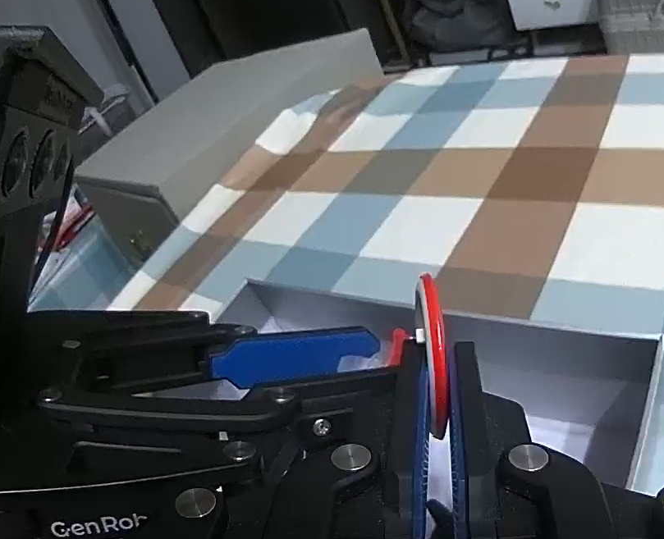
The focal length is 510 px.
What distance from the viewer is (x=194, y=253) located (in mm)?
425

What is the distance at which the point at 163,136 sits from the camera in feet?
2.024

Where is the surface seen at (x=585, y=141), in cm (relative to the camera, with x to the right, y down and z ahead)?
(17.1, -8.7, 30.6)

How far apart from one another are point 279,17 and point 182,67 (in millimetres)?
970

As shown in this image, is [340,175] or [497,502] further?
[340,175]

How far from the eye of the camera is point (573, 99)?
353 mm

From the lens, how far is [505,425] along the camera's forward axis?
87 millimetres

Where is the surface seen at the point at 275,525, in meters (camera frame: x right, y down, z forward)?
(-0.010, 0.036, 0.066)

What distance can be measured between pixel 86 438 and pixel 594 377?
14.7cm

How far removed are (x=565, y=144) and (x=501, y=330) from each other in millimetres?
219

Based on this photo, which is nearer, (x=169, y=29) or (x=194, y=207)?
(x=194, y=207)

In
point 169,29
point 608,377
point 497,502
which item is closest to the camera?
point 497,502

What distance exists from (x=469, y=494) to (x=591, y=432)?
12.4 cm

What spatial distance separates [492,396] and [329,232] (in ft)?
0.883

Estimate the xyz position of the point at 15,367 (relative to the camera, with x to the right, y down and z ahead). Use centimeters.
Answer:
(-8.9, 2.8, 11.9)

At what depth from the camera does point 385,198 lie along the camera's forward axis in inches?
14.15

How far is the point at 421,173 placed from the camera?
36.3 centimetres

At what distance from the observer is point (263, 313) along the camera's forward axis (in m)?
0.241

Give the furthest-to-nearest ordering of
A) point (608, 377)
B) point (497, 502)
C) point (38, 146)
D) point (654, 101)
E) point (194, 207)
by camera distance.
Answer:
point (194, 207) > point (654, 101) > point (608, 377) > point (38, 146) > point (497, 502)

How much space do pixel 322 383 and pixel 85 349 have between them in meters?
0.076

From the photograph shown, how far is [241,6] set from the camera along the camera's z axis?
6.950 feet

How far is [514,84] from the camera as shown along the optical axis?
416 millimetres

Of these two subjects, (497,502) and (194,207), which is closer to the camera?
(497,502)
